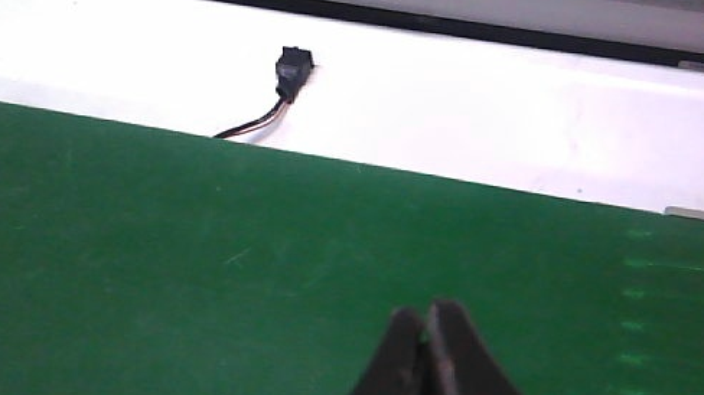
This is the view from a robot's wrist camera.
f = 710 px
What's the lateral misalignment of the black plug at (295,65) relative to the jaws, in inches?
About 3.5 in left.
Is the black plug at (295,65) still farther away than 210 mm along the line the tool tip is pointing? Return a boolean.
true
